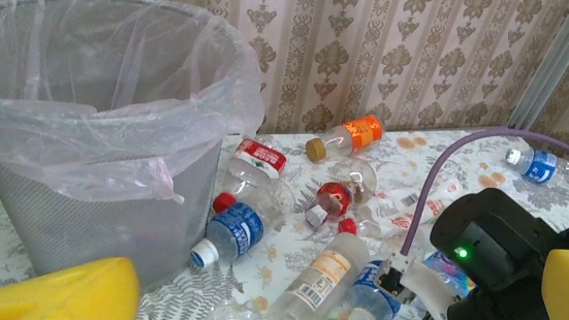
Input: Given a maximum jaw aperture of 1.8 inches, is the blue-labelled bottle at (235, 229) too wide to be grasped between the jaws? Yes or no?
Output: yes
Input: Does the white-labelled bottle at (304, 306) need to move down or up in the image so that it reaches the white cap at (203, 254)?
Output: up
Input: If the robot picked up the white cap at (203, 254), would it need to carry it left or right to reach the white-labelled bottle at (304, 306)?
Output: right
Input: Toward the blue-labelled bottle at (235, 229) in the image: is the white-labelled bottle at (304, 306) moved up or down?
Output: up
